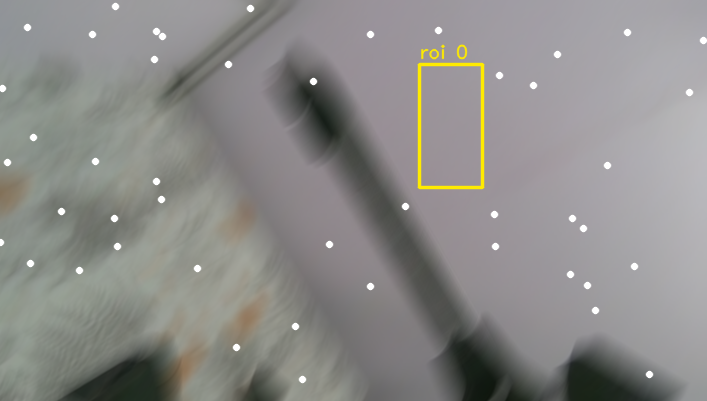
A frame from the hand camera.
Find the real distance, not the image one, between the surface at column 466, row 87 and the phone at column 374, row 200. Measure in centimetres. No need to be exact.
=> 61 centimeters
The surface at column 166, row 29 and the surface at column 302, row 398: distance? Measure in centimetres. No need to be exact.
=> 54 centimeters
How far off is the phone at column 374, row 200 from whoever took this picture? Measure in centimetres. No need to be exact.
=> 14 centimeters
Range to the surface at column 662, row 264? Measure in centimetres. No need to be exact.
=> 68 centimeters
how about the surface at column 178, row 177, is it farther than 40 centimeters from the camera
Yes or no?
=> yes
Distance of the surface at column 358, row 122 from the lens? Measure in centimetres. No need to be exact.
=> 76 centimeters
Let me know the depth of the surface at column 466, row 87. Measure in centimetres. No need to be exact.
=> 71 centimeters
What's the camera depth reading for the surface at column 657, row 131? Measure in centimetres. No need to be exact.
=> 65 centimeters
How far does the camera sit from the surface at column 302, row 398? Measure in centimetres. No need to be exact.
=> 67 centimeters
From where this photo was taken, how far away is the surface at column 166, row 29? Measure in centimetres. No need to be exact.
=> 67 centimeters
